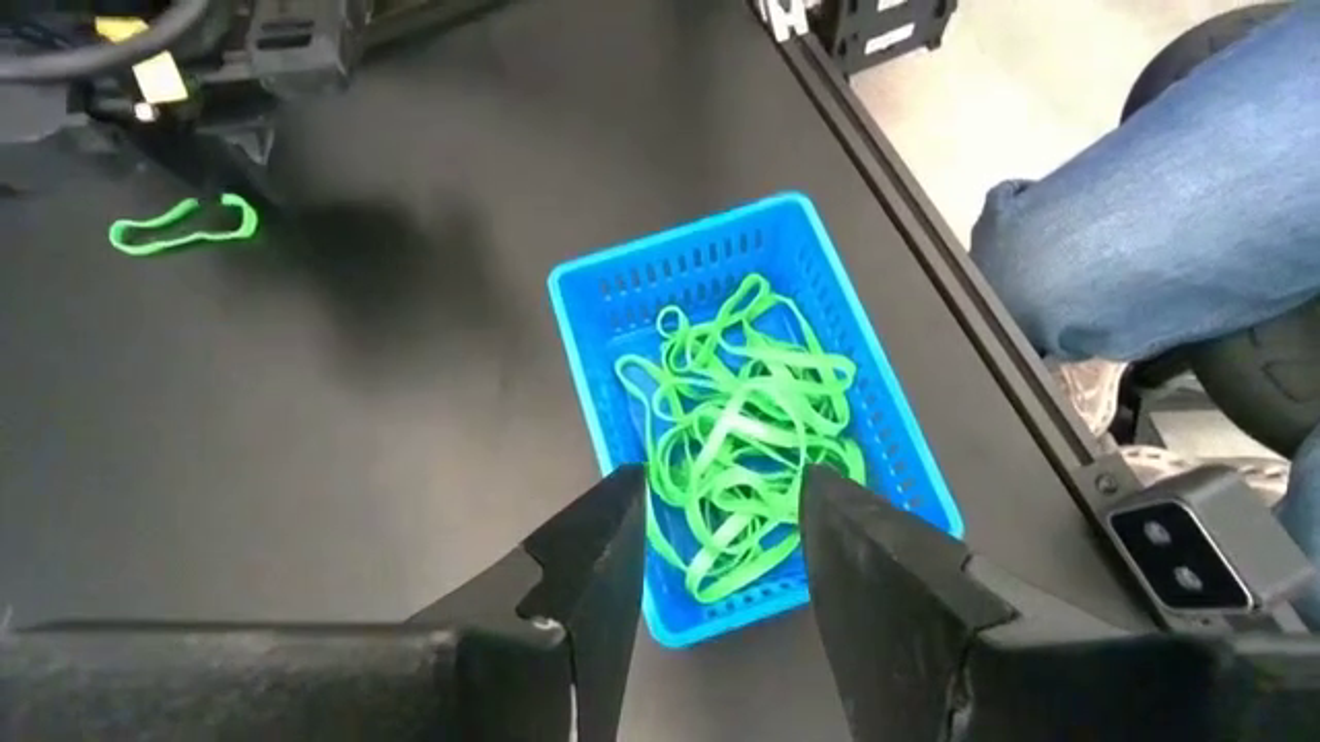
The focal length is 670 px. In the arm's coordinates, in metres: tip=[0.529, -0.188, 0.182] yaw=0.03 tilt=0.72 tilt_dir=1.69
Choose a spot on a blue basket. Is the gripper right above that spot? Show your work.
Blue basket: pixel (599, 310)
Where the gripper would land: (728, 575)
Error right in the picture ~ -0.055 m
Error up in the picture ~ 0.117 m
Picture right, in the arm's axes = (cos(yaw), sin(yaw)) = (cos(0.03), sin(0.03)) = (1.000, 0.030)
Picture up, in the arm's axes = (-sin(yaw), cos(yaw)) = (-0.030, 1.000)
Move = error right * picture right + error up * picture up = -0.055 * (1.000, 0.030) + 0.117 * (-0.030, 1.000) = (-0.059, 0.115) m
Goal = tip + move = (0.529, -0.188) + (-0.059, 0.115) = (0.470, -0.073) m
Distance to move = sqrt((-0.059)**2 + 0.115**2) = 0.129 m
Lined up (within 0.02 m)? 0.129 >= 0.02, so no
